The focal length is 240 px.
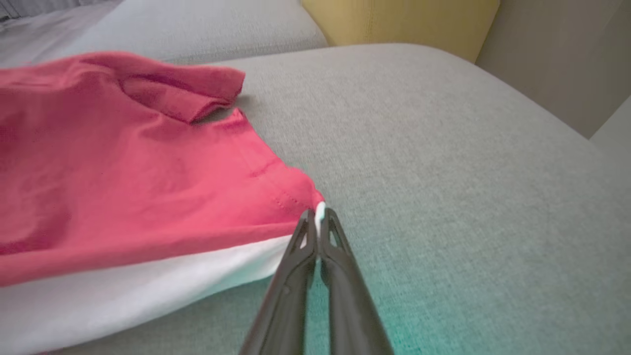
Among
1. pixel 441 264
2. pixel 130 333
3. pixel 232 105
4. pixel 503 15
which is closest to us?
pixel 130 333

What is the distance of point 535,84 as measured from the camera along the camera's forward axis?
1.491ft

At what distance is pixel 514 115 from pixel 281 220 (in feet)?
0.797

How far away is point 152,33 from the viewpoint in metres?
0.442

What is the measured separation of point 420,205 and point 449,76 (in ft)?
0.688

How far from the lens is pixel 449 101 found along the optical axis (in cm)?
23.0

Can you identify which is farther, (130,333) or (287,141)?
(287,141)

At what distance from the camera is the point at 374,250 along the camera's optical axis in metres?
0.133

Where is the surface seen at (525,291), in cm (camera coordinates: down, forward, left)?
(4.8, 12.1, -10.7)

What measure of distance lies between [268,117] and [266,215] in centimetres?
11.3

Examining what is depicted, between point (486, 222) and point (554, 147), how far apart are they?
119 mm

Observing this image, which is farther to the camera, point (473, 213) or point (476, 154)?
point (476, 154)

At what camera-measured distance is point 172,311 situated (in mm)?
107

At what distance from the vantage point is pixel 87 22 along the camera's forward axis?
1867 mm

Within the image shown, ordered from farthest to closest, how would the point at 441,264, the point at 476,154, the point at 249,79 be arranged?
the point at 249,79, the point at 476,154, the point at 441,264

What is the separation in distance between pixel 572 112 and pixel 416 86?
15.87 inches

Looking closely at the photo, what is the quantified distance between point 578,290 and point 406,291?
3.64 inches

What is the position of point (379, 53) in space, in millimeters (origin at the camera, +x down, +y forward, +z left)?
(-189, 317, -83)

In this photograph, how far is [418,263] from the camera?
5.09 inches

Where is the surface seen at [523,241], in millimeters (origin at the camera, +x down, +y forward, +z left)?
(25, 137, -119)

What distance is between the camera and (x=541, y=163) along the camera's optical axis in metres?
0.177

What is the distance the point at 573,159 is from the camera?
7.19 inches

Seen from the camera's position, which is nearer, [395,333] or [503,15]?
[395,333]
